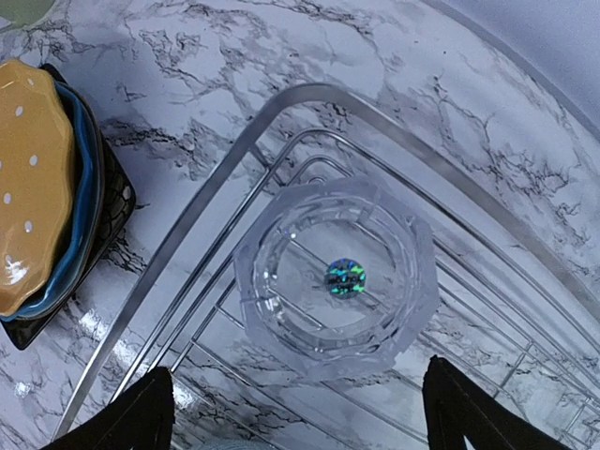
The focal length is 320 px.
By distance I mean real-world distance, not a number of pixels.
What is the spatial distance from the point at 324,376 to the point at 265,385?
0.131 metres

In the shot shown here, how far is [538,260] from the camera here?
0.203m

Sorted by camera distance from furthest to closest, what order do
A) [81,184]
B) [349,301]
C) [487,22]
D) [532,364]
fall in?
1. [487,22]
2. [532,364]
3. [81,184]
4. [349,301]

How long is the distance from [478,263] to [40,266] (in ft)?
1.004

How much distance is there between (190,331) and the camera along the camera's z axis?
0.213 meters

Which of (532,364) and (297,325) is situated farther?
(532,364)

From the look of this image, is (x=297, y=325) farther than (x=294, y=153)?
No

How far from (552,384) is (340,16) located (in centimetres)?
36.4

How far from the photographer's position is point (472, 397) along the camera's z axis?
0.066 m

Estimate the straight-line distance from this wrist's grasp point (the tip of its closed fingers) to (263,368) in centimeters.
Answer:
12.7

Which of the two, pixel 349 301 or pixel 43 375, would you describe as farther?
pixel 43 375

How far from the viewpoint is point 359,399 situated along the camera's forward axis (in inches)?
8.02

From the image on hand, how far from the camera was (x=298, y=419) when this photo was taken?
205mm

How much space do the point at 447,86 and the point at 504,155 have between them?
7.0 centimetres

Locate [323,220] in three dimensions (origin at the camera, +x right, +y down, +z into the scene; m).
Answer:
(0.010, -0.001, 0.101)

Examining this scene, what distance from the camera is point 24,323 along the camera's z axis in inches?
7.65

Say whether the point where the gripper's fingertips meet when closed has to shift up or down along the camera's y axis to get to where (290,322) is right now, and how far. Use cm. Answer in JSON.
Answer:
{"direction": "up", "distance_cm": 1.9}

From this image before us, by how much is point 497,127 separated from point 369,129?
0.108 meters

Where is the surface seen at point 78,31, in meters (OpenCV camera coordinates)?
(-0.221, -0.196, 0.241)

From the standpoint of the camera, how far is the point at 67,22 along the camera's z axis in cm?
24.4

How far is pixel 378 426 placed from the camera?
201 millimetres

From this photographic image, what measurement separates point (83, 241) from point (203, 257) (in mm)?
84

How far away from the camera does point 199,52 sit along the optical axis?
229 mm

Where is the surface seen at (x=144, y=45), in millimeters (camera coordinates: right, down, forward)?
(-129, -154, 233)

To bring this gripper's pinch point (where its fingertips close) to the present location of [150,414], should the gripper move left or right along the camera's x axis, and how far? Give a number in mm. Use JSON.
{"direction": "left", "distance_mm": 44}

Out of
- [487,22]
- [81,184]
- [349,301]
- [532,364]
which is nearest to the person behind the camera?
[349,301]

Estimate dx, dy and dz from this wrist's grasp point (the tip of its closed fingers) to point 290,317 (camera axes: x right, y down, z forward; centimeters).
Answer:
(-0.3, -2.1, 0.7)
